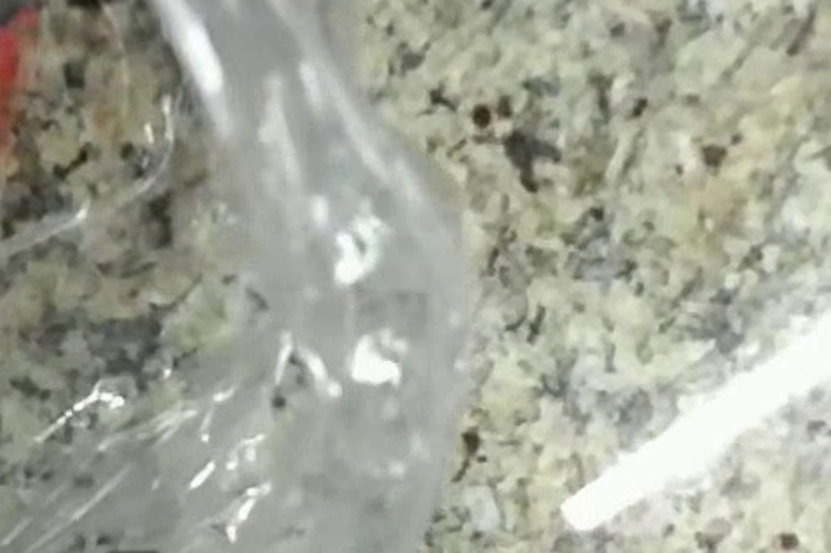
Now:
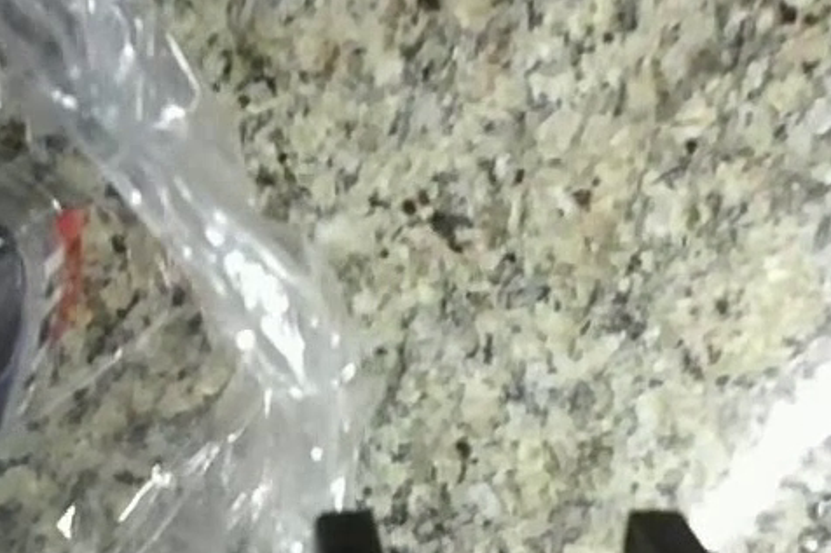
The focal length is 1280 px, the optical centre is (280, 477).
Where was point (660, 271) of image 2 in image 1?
[783, 274]
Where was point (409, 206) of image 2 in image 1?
[482, 115]
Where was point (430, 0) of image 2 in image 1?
out of view
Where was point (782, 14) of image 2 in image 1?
out of view
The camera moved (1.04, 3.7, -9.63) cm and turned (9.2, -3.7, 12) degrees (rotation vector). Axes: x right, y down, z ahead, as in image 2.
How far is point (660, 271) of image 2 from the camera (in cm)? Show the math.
Match in image 1: (783, 274)
Lens distortion: small
Corrected for the turn = (783, 274) rotated by (-9.2, 3.7, -12) degrees = (837, 368)
Parallax in x = 837 - 660 = 177 px
Pixels from centre = 837 - 280 = 557 px
Depth = (focal length · move right - pixels from centre · move ahead) / parallax = (1280 · 1.04 - 557 · (-9.63)) / 177 = (1331.2 - (-5363.91)) / 177 = 6695.11 / 177 = 37.8 cm
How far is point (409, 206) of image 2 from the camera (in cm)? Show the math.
Match in image 1: (482, 115)
Lens distortion: small
Corrected for the turn = (482, 115) rotated by (-9.2, 3.7, -12) degrees = (502, 284)
Parallax in x = 502 - 409 = 93 px
Pixels from centre = 502 - 280 = 222 px
Depth = (focal length · move right - pixels from centre · move ahead) / parallax = (1280 · 1.04 - 222 · (-9.63)) / 93 = (1331.2 - (-2137.86)) / 93 = 3469.06 / 93 = 37.3 cm
